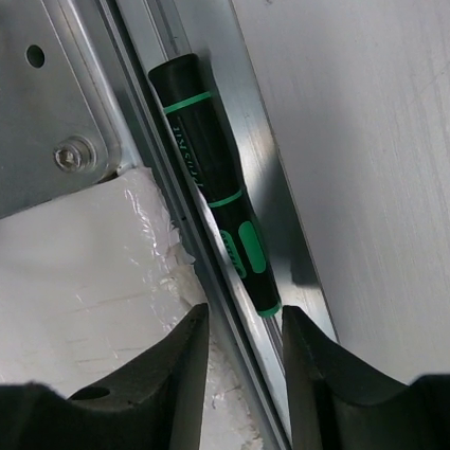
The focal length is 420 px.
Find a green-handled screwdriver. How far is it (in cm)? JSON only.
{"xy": [210, 160], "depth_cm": 13.7}
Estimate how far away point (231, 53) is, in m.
0.121
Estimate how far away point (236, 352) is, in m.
0.159
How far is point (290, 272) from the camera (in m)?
0.145
